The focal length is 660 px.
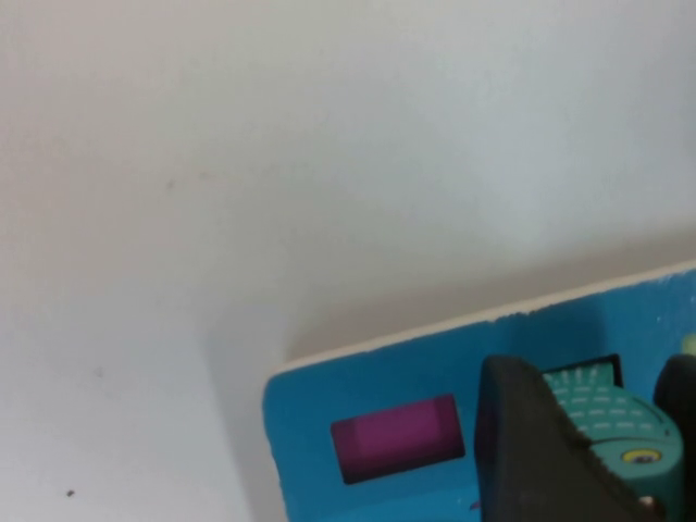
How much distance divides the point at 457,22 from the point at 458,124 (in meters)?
0.017

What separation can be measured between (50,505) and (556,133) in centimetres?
12.0

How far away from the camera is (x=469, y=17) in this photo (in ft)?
0.373

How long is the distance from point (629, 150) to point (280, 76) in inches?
2.51

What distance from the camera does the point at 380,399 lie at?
12.2cm

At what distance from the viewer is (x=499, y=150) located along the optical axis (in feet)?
0.391

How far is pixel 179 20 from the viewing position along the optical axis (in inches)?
4.42

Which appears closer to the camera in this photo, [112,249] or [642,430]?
[642,430]

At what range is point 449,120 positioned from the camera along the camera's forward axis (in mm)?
118

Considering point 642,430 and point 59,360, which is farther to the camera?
point 59,360

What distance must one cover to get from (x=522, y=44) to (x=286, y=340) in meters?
0.068

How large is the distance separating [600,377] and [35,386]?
10.4cm

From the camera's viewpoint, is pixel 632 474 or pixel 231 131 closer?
pixel 632 474

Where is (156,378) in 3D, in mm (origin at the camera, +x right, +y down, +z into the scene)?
(-35, 21, 126)

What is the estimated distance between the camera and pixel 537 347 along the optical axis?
118 millimetres

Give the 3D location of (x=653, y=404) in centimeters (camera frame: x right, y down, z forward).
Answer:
(5.2, 2.2, 11.0)

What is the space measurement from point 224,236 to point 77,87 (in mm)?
36

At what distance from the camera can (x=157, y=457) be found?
129mm

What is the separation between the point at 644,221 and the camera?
0.122m

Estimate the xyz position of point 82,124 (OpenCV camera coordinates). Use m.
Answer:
(-0.045, -0.025, 0.116)

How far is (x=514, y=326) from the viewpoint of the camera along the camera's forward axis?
117 millimetres
